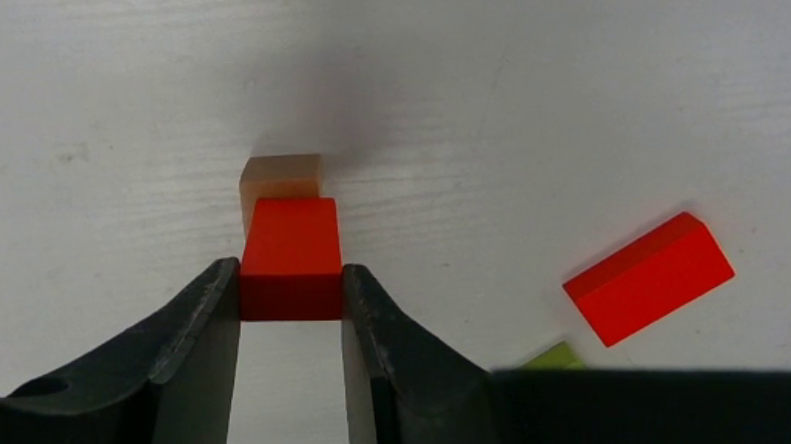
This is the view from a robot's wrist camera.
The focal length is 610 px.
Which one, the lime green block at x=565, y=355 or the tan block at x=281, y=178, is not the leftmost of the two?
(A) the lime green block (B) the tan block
A
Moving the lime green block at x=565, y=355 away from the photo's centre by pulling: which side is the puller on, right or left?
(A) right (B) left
A
